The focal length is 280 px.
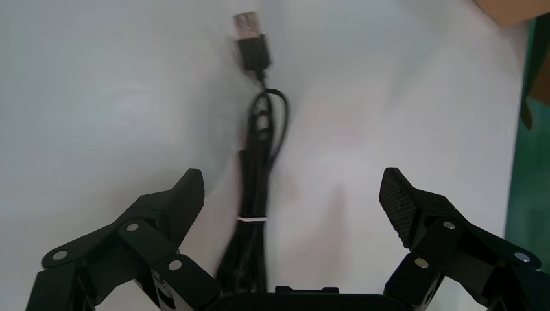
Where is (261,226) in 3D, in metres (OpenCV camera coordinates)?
(-0.010, 0.045, 0.188)

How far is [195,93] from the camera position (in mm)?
184

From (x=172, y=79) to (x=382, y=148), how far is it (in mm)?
168

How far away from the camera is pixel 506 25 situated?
0.946ft

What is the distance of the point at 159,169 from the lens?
176 millimetres

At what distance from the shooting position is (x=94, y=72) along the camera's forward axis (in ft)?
0.543

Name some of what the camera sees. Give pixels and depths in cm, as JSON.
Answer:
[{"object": "USB plug", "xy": [250, 35], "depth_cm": 18.6}]

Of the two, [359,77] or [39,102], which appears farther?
[359,77]

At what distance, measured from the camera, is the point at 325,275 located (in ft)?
0.695

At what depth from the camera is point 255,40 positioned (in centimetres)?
18.3

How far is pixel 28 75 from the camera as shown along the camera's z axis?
155mm

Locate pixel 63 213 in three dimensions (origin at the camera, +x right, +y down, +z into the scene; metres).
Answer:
(-0.120, 0.031, 0.158)

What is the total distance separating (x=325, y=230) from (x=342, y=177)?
0.043 m

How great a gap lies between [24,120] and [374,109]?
23.3 cm

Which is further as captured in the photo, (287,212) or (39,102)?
(287,212)

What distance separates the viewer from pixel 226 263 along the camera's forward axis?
18.4 centimetres

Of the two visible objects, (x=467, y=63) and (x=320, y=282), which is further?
(x=467, y=63)

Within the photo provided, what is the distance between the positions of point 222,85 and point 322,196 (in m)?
0.108
